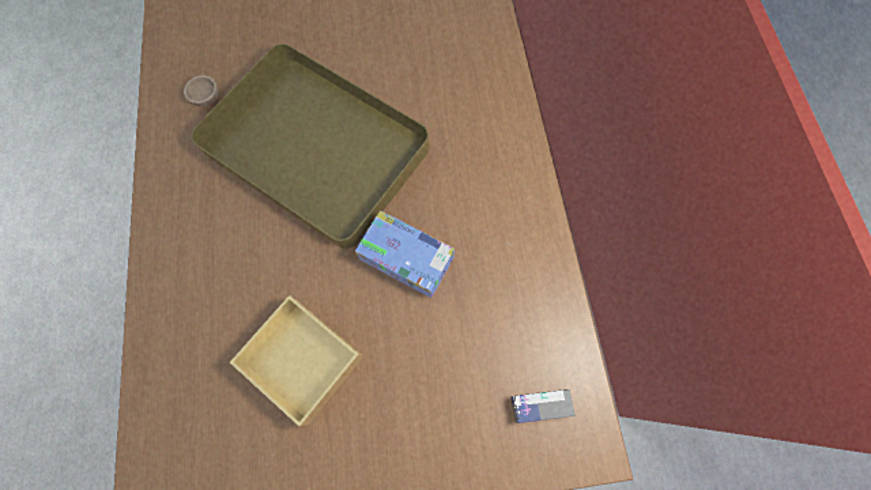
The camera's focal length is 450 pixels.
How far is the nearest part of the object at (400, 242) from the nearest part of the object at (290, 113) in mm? 11
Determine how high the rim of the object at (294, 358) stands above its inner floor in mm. 36
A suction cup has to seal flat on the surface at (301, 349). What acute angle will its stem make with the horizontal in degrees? 90
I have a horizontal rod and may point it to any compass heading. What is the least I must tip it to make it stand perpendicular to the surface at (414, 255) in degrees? 90
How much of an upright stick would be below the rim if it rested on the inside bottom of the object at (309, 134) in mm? 33
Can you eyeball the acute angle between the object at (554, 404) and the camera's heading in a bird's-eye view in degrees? 87
